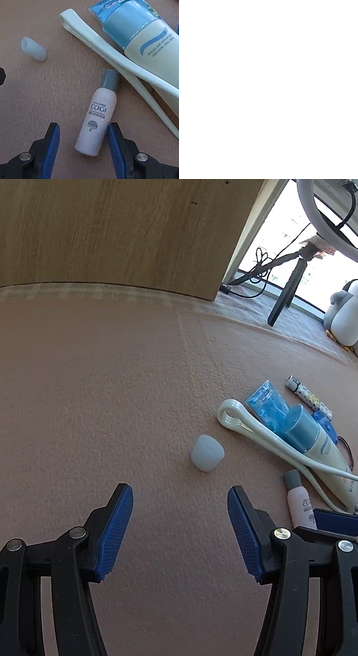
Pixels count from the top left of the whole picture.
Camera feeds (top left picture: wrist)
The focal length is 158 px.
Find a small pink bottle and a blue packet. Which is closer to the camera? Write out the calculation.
Small pink bottle: pixel (97, 120), depth ≈ 11.8 cm
Blue packet: pixel (108, 5), depth ≈ 15.4 cm
Depths: 11.8 < 15.4
Answer: small pink bottle
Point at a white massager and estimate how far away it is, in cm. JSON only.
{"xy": [133, 73], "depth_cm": 10.9}
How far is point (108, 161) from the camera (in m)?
0.12
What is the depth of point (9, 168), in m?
0.07
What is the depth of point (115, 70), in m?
0.14
